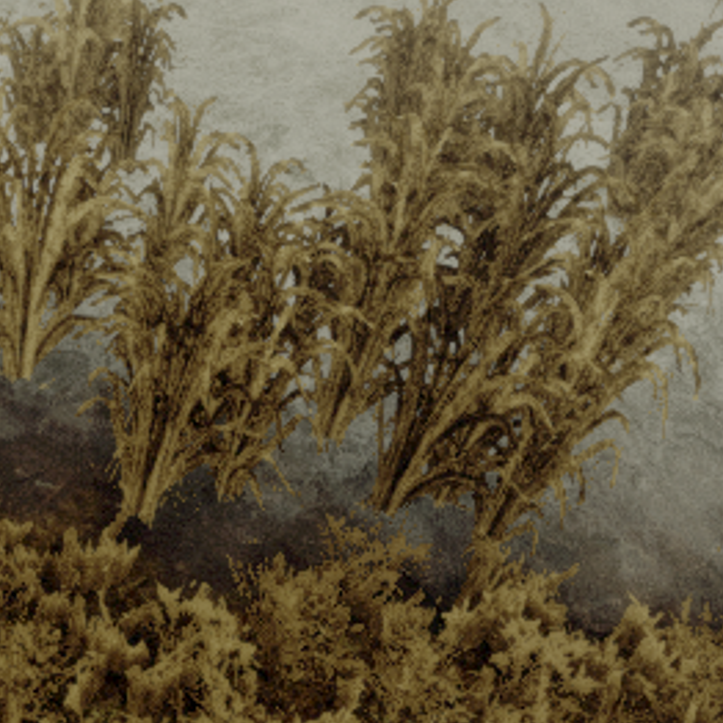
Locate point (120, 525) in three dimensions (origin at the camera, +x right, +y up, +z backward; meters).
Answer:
(-1.28, -0.85, -4.64)

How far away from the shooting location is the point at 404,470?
5.30 metres

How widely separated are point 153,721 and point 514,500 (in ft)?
7.22

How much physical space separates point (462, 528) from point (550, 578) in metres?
0.53

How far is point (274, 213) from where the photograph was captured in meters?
4.41

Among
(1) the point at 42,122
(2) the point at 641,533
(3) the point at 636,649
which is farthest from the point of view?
(1) the point at 42,122

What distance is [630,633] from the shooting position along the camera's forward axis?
17.6 ft

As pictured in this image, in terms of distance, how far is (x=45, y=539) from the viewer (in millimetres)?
4671

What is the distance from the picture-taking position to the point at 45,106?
266 inches

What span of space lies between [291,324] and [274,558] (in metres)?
1.24

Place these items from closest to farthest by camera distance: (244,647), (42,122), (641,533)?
(244,647), (641,533), (42,122)

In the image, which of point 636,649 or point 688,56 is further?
point 688,56

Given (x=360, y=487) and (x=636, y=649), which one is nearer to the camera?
(x=636, y=649)

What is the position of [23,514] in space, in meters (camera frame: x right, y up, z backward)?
(-1.85, -0.83, -4.73)

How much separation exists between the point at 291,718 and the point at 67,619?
3.80 feet

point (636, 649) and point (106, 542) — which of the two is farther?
point (636, 649)

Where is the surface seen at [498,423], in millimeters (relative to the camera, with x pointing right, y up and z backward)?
(651, -285, -4885)

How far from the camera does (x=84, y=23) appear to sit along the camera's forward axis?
6792 millimetres

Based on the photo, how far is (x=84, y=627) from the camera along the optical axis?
4155 millimetres

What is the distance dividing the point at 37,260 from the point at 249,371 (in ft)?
4.52

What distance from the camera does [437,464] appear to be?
18.2ft

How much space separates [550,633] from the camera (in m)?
4.79

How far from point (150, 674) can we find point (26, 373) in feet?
6.50
